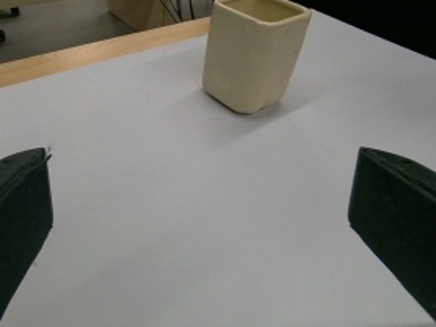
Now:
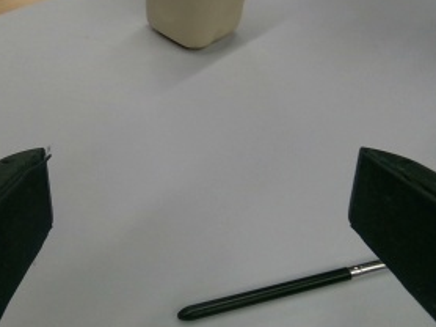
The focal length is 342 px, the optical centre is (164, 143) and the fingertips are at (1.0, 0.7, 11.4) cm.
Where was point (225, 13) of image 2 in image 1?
[273, 85]
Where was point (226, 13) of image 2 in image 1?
[275, 85]
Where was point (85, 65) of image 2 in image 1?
[144, 119]
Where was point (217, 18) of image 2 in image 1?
[266, 88]
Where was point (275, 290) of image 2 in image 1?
out of view
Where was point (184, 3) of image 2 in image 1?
[239, 75]
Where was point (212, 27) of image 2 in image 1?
[261, 96]
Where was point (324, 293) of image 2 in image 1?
out of view
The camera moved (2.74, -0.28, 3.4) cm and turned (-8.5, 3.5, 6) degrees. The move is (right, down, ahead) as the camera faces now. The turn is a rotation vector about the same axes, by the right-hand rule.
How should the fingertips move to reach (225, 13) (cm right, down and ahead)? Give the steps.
Same point in image 1: (273, 85)
Lens distortion: small
Without the rotation = (273, 85) rotated by (8.5, -3.5, -6) degrees = (245, 22)
Parallax in x = 245 − 225 = 20 px
Pixels from centre = 245 − 164 = 81 px
Depth = (focal length × move right − pixels from centre × move ahead) ÷ parallax = (342 × 2.74 − 81 × 3.4) ÷ 20 = (937.08 − 275.4) ÷ 20 = 661.68 ÷ 20 = 33.1 cm
Right of the camera = (x − centre x) × depth ÷ focal length = (225 − 164) × 33.1 ÷ 342 = 5.9 cm
Down from the camera = (y − centre y) × depth ÷ focal length = (13 − 143) × 33.1 ÷ 342 = -12.6 cm
From the fingertips = (right, down, depth) − fingertips = (5.9, -12.6, 33.1) − (1.0, 0.7, 11.4) = (4.9, -13.3, 21.7) cm
Between the fingers? no
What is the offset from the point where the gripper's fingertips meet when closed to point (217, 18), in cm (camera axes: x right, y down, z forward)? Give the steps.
Same point in image 1: (266, 88)
Lens distortion: small
Without the rotation = (266, 88) rotated by (8.5, -3.5, -6) degrees = (238, 26)
Parallax in x = 238 − 217 = 21 px
Pixels from centre = 238 − 164 = 74 px
Depth = (focal length × move right − pixels from centre × move ahead) ÷ parallax = (342 × 2.74 − 74 × 3.4) ÷ 21 = (937.08 − 251.6) ÷ 21 = 685.48 ÷ 21 = 32.6 cm
Right of the camera = (x − centre x) × depth ÷ focal length = (217 − 164) × 32.6 ÷ 342 = 5.1 cm
Down from the camera = (y − centre y) × depth ÷ focal length = (18 − 143) × 32.6 ÷ 342 = -11.9 cm
From the fingertips = (right, down, depth) − fingertips = (5.1, -11.9, 32.6) − (1.0, 0.7, 11.4) = (4.1, -12.6, 21.2) cm
Between the fingers? no
